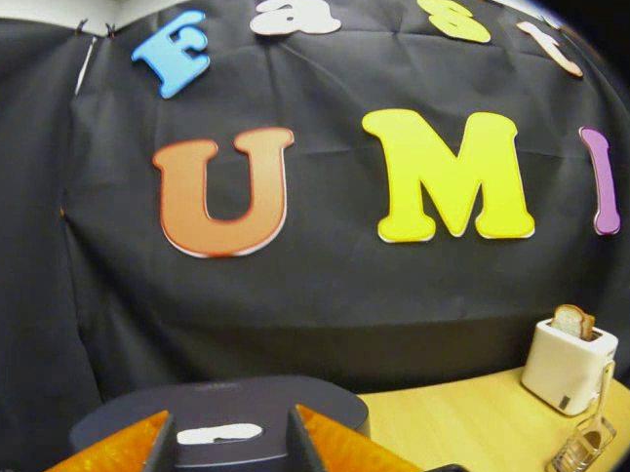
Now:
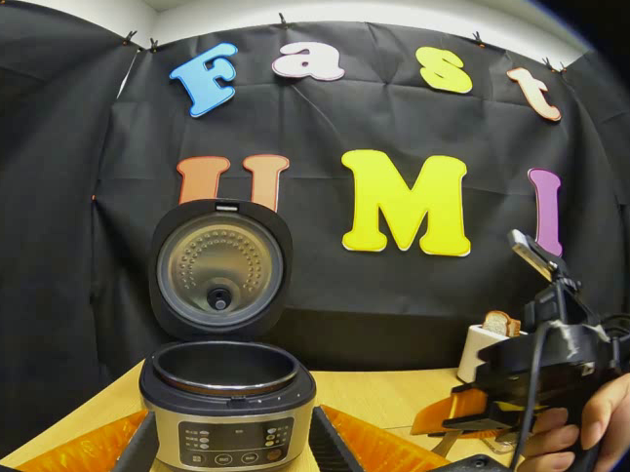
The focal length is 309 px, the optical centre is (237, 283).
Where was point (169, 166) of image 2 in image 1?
[144, 161]
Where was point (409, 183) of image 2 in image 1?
[453, 148]
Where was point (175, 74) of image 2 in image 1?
[137, 54]
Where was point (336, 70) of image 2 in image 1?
[331, 22]
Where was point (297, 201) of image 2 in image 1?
[312, 184]
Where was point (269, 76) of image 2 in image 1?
[250, 37]
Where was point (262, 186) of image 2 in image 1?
[264, 170]
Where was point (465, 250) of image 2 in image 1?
[529, 229]
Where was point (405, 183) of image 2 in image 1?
[448, 149]
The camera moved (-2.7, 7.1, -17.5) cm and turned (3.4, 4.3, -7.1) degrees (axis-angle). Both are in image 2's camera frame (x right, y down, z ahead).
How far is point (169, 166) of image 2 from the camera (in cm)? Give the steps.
Same point in image 1: (144, 161)
Lens distortion: too large to triangulate
Depth ≈ 82.2 cm
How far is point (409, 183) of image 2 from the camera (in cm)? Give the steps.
Same point in image 1: (453, 148)
Lens distortion: too large to triangulate
Depth ≈ 62.7 cm
